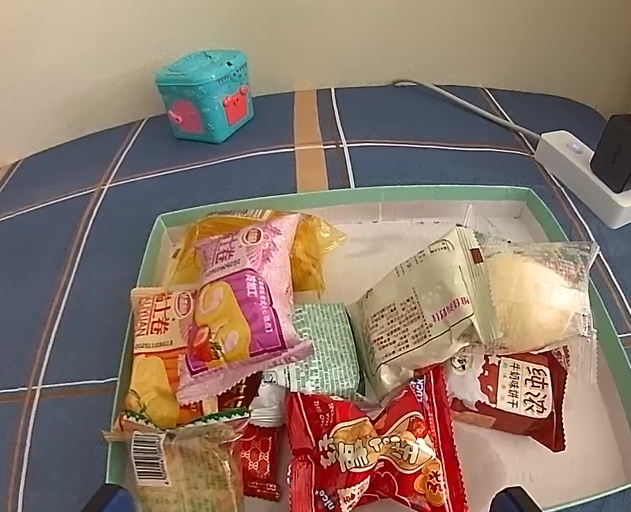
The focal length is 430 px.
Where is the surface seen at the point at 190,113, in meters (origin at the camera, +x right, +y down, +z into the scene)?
(-0.124, -0.152, 0.411)

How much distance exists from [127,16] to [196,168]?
23.7cm

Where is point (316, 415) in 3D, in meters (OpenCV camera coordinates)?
(0.001, 0.072, 0.183)

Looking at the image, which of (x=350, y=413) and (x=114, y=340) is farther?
(x=114, y=340)

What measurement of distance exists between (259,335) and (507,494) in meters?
0.115

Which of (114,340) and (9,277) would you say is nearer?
(114,340)

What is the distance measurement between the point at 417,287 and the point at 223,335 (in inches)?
3.59

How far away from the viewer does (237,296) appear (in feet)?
0.594

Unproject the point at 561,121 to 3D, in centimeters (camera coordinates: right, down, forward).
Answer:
(30.2, -18.8, 46.0)

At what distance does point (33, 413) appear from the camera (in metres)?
0.229

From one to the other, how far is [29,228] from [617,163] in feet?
1.819

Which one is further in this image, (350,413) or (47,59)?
(47,59)

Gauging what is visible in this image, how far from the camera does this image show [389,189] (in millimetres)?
309

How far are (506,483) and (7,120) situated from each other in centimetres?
67.7

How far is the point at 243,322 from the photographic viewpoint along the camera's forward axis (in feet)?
0.571

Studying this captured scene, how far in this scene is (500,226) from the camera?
12.45 inches

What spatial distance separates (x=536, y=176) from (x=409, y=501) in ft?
1.077

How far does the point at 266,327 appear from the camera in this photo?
17.2cm

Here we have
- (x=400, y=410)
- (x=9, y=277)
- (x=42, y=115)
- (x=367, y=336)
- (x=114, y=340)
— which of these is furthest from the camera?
(x=42, y=115)

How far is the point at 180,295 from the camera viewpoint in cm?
22.3

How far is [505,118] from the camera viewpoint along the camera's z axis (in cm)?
44.8

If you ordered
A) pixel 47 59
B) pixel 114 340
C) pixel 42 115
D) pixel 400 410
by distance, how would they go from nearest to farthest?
pixel 400 410
pixel 114 340
pixel 47 59
pixel 42 115

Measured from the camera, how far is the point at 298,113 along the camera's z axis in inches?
18.09
